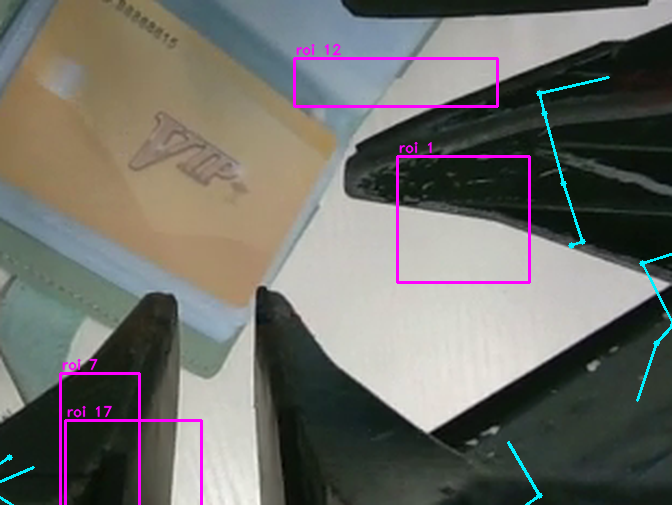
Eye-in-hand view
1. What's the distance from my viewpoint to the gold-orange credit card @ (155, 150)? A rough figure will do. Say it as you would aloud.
Twenty centimetres
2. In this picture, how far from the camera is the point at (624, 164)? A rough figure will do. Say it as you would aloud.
Fourteen centimetres
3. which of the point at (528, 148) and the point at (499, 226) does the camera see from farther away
The point at (499, 226)
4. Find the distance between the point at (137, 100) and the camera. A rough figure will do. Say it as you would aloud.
Twenty centimetres
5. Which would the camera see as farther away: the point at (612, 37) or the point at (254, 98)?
The point at (612, 37)
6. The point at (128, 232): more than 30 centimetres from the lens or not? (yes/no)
No
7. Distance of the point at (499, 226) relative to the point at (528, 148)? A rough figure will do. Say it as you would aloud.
Fifteen centimetres
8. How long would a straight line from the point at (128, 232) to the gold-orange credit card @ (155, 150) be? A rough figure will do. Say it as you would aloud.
Two centimetres
